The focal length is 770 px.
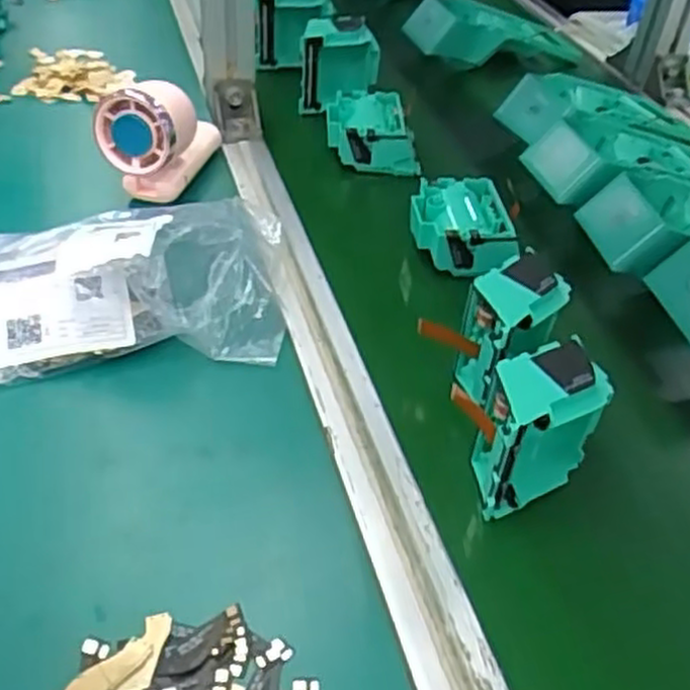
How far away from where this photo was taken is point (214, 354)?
1.514ft

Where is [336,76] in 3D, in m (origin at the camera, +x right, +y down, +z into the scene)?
(-0.008, -0.250, 0.726)

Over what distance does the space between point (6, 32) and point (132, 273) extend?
1.770ft

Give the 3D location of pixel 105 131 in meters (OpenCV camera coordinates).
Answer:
(-0.169, -0.151, 0.550)

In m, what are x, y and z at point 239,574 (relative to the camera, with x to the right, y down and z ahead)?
(-0.049, 0.106, 0.354)

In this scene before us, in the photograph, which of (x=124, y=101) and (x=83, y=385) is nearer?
(x=83, y=385)

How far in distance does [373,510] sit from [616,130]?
1.482 feet

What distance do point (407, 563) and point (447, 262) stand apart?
0.804ft

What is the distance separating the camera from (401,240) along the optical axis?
23.15 inches

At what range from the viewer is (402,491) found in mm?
404

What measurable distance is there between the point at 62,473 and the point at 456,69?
24.56 inches

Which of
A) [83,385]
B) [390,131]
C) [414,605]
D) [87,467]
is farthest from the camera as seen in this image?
[390,131]

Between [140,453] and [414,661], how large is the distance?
0.178 metres

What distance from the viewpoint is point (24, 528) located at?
37.4 centimetres

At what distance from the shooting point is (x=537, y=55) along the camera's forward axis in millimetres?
861

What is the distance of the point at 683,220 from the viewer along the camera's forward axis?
60.7 cm

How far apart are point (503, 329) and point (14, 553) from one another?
0.879 feet

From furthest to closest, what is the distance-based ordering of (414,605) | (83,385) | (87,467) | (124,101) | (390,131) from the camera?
1. (390,131)
2. (124,101)
3. (83,385)
4. (87,467)
5. (414,605)

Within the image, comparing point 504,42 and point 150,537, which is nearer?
point 150,537

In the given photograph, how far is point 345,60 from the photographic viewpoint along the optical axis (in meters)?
0.720

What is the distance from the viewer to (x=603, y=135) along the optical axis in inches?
26.32

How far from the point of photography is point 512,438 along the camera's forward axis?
362 mm

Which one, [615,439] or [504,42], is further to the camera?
[504,42]
